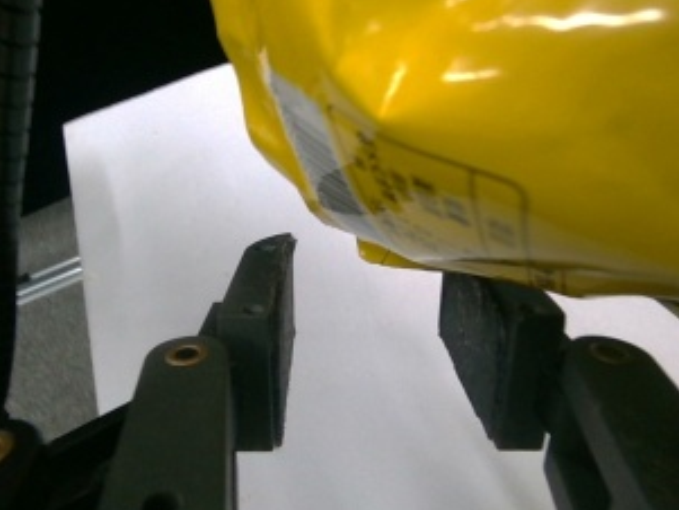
Query: Compare the depth of the point at (116, 271) and the point at (296, 326); which is closer to the camera?
[A] the point at (116, 271) [B] the point at (296, 326)
Result: [B]
Query: Find which of the point at (506, 387) and the point at (154, 321) lies farther from the camera.
[A] the point at (154, 321) [B] the point at (506, 387)
Result: [A]
Query: In terms of distance from the camera, does the point at (143, 165) exceed the point at (540, 461)?
[A] No [B] Yes
Result: [B]
